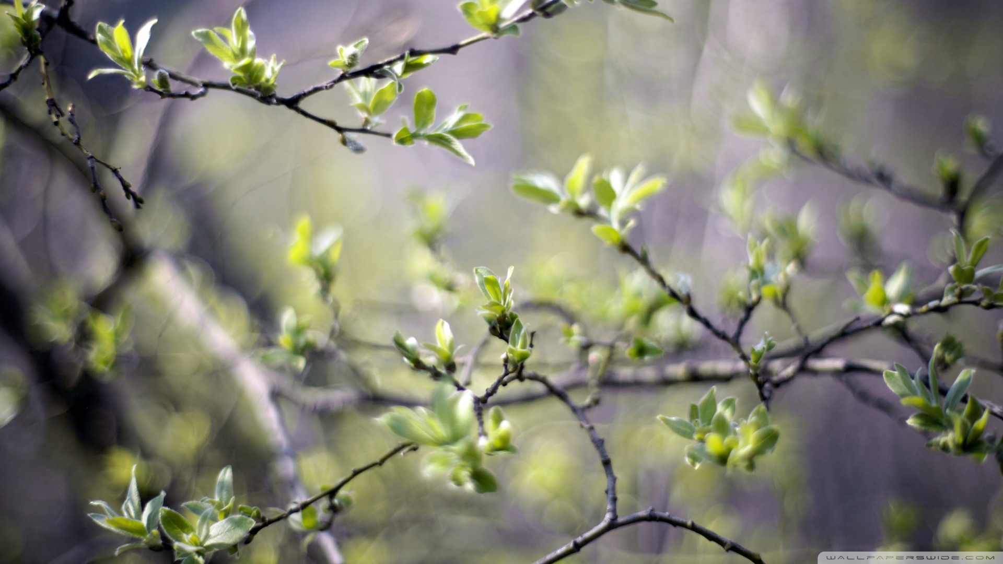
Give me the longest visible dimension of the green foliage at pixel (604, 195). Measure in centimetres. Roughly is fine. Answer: 6 cm
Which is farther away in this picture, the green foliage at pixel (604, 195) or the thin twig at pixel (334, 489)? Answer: the green foliage
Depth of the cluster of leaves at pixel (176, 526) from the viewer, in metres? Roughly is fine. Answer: 0.19 m
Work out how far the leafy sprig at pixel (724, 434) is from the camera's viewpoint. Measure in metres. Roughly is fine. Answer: 0.19 m
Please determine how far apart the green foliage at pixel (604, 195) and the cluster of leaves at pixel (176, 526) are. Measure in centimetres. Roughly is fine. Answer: 19 cm
